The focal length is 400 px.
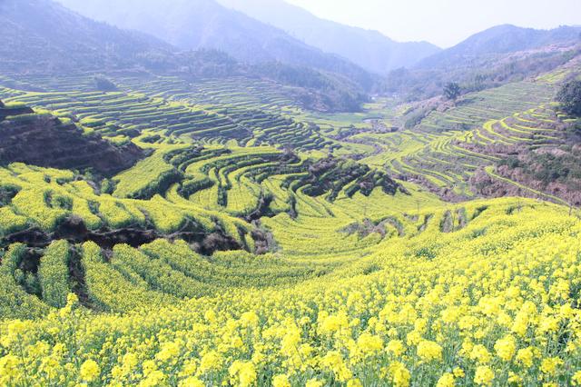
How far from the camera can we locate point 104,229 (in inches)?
1307

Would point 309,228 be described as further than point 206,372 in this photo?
Yes

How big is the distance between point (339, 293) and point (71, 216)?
2253cm

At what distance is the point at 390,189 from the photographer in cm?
7638

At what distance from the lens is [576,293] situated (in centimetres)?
1457

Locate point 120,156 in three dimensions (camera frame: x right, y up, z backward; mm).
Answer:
(-25374, 5481, -59375)

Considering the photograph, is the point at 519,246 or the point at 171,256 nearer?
the point at 519,246

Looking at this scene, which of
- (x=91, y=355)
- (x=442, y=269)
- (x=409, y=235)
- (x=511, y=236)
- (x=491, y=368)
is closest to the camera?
(x=491, y=368)

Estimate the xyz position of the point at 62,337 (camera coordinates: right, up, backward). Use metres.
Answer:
(-10.76, -6.78, -18.77)

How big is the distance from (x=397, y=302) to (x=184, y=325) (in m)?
12.2

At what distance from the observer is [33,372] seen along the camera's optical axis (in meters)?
13.5

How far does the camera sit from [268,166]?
71.7 metres

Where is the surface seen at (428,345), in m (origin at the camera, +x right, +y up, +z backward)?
(2.63, -2.91, -7.62)

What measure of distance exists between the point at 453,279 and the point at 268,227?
104 ft

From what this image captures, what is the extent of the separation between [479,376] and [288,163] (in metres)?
68.0

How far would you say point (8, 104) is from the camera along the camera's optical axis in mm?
54250

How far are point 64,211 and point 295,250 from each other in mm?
21985

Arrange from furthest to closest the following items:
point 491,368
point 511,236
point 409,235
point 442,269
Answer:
point 409,235, point 511,236, point 442,269, point 491,368

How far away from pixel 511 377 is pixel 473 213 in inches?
1673

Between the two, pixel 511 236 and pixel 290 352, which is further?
pixel 511 236

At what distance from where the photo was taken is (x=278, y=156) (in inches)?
2980

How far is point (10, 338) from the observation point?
10031mm

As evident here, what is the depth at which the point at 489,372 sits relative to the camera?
6730 mm
